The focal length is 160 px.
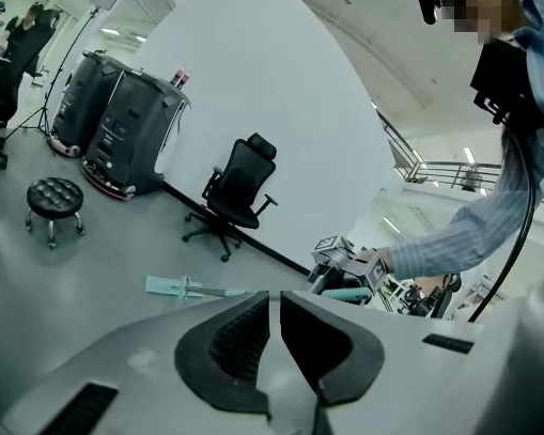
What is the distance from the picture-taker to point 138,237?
37.73 inches

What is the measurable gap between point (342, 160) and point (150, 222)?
209.1 centimetres

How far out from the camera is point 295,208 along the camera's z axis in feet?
6.288

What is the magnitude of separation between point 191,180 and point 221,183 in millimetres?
449

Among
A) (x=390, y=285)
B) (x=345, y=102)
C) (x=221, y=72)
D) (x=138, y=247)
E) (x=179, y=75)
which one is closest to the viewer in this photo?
(x=138, y=247)

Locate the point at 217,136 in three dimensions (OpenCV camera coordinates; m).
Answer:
(-0.596, -0.888, 1.602)

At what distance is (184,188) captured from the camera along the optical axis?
1.741 meters

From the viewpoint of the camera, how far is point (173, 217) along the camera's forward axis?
1.453m

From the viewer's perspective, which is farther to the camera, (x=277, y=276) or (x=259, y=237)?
(x=259, y=237)

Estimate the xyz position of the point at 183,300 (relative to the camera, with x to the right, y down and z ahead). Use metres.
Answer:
(-0.518, 0.492, 0.822)

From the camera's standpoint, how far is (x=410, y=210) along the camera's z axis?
3652 mm

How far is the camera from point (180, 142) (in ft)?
5.172

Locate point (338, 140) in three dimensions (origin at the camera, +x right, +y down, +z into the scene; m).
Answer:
(0.779, -0.901, 1.710)

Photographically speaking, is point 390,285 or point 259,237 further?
point 390,285

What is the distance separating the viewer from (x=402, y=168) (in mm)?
3592

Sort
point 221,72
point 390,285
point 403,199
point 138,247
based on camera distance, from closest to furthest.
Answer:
point 138,247 < point 221,72 < point 403,199 < point 390,285

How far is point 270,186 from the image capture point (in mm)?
1816

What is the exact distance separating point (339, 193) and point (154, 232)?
77.72 inches

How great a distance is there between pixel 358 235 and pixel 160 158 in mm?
5480

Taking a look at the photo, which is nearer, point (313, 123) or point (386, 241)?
point (313, 123)

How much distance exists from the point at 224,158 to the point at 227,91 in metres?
0.761

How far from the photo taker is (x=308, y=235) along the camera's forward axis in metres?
2.034

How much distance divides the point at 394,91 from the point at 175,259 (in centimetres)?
746.6
